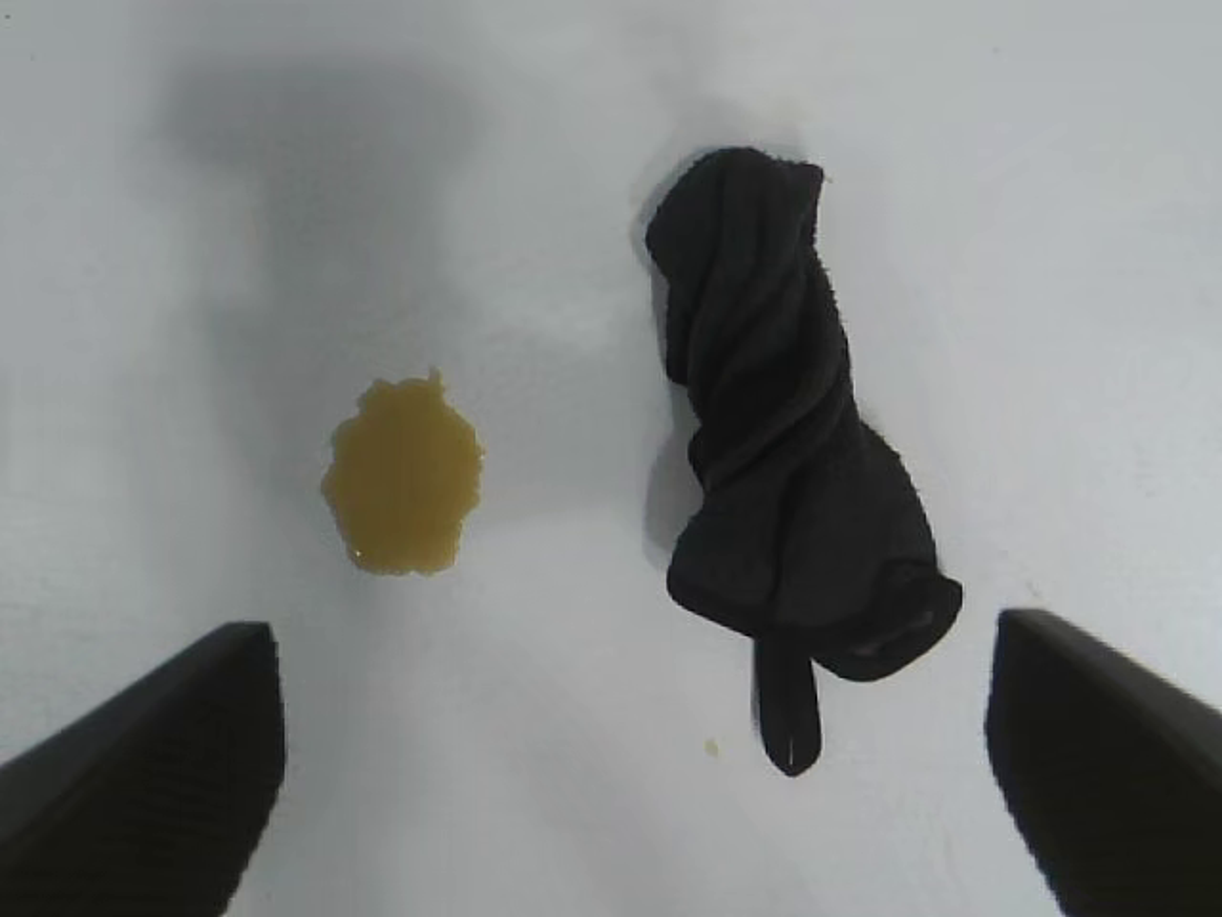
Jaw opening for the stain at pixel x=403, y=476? 1.9 inches
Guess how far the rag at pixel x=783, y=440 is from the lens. 9.3 inches
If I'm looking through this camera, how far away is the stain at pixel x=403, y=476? 11.4 inches
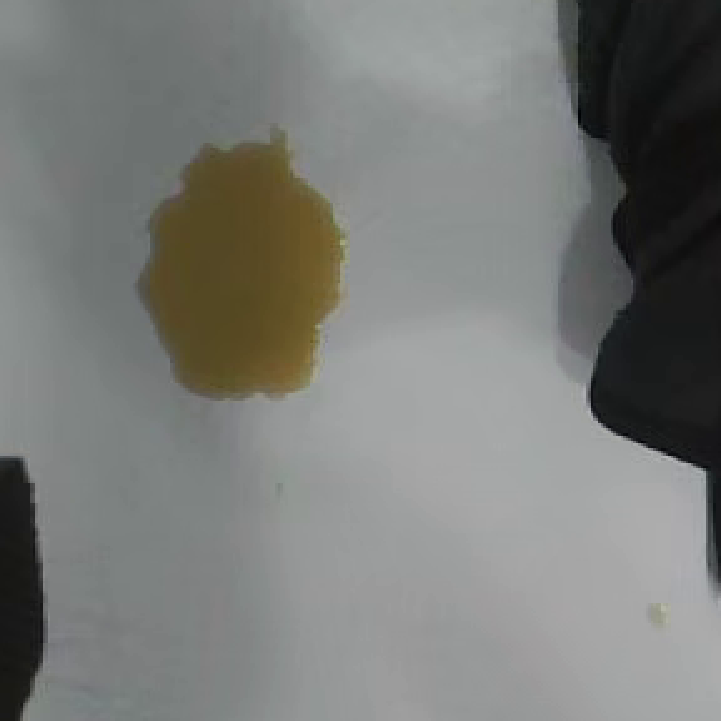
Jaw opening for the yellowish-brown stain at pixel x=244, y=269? 1.9 inches
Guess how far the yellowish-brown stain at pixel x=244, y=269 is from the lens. 11.5 inches
